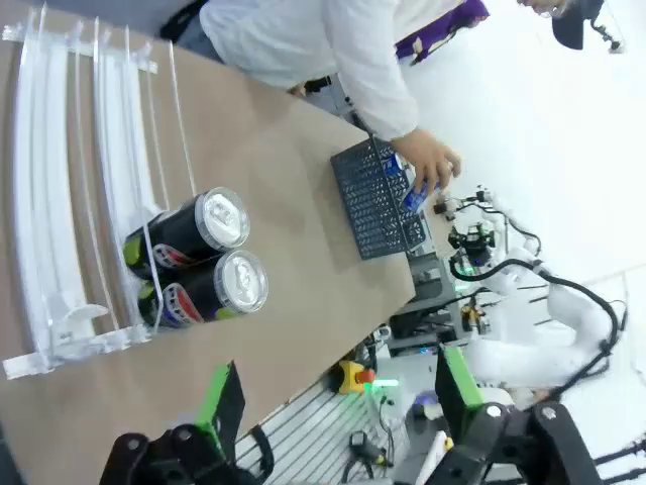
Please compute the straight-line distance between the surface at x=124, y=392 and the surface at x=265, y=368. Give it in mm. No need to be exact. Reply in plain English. Estimated: 231 mm.
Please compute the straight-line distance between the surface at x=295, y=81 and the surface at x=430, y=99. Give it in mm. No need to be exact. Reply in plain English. Estimated: 3951 mm.
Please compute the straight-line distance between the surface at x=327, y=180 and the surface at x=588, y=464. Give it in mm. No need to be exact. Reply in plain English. Estimated: 836 mm.
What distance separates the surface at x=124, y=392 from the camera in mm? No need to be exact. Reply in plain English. I'd say 316 mm.
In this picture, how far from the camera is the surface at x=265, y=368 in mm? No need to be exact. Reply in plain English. Somewhere near 515 mm.
